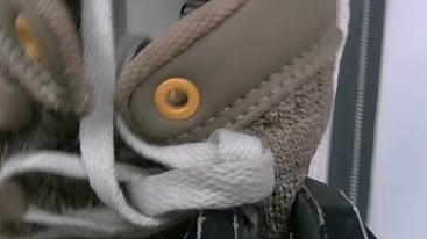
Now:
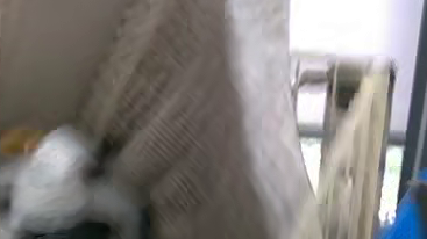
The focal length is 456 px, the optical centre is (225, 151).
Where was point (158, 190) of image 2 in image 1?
moved
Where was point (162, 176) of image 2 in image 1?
moved
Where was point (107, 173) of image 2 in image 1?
moved
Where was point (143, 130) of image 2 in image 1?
moved
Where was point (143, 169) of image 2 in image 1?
moved
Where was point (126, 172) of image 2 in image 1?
moved
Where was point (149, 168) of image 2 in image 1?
moved
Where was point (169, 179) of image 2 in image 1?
moved
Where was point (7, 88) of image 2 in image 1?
moved
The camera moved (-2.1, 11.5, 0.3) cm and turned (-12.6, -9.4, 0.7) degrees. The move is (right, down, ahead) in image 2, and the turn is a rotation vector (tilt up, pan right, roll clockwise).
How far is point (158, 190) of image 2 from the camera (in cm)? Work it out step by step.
Match in image 1: it moved, so can't triangulate
Depth ≈ 9.0 cm
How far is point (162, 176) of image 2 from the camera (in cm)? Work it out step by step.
Match in image 1: it moved, so can't triangulate
Depth ≈ 8.9 cm
